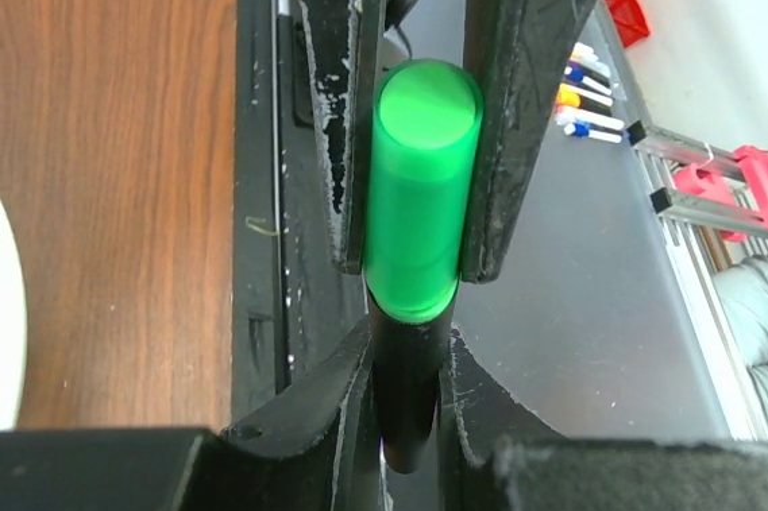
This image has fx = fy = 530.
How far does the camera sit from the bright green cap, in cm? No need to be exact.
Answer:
Around 7 cm
